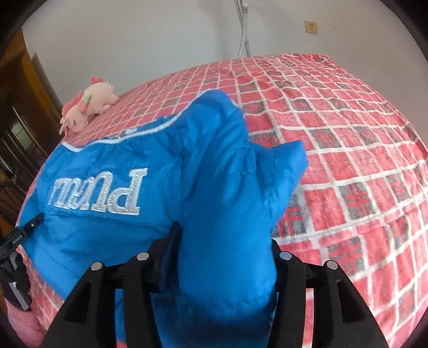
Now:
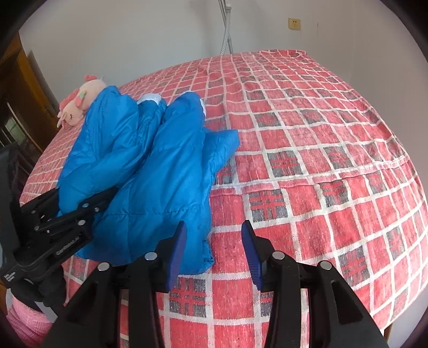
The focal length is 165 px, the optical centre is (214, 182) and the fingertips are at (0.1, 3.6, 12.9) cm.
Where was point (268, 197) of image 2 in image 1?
[348, 249]
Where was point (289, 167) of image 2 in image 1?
[363, 205]
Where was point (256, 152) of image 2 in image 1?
[326, 185]
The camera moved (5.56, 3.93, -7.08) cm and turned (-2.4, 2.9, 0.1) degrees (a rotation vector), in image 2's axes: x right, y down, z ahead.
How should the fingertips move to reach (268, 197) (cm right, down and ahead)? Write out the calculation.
In image 1: (348, 249)
Lens distortion: too large to triangulate
Depth ≈ 18.4 cm
Right of the camera ≈ 6.3 cm
Down from the camera ≈ 1.8 cm
Offset = (right, down, depth) - fingertips = (6.3, 1.8, 18.4) - (0.1, 3.6, 12.9) = (6.2, -1.8, 5.5) cm
Between the fingers? no
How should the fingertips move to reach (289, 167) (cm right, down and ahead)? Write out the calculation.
In image 1: (363, 205)
Lens distortion: too large to triangulate
Depth ≈ 20.2 cm
Right of the camera ≈ 10.0 cm
Down from the camera ≈ -1.9 cm
Offset = (right, down, depth) - fingertips = (10.0, -1.9, 20.2) - (0.1, 3.6, 12.9) = (9.9, -5.5, 7.3) cm
Between the fingers? no
